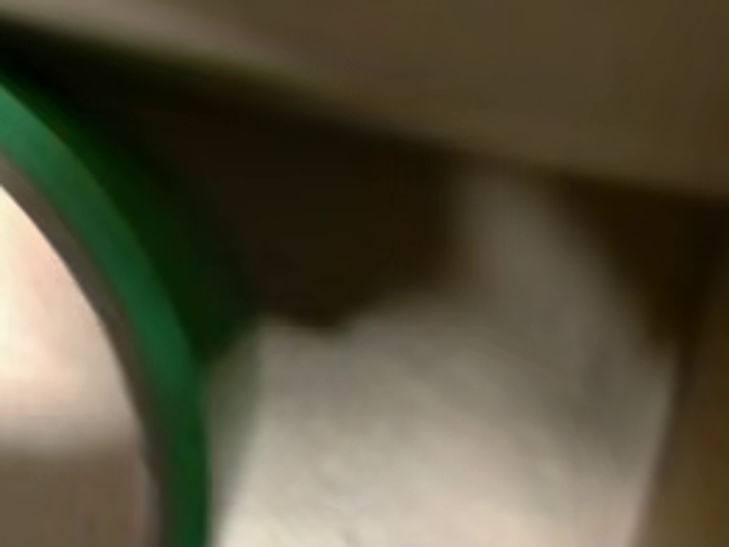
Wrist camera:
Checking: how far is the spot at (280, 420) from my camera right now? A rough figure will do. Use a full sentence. The camera sees the spot at (280, 420) at a depth of 13 cm.
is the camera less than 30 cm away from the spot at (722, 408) yes
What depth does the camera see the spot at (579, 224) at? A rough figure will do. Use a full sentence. The camera sees the spot at (579, 224) at a depth of 13 cm.
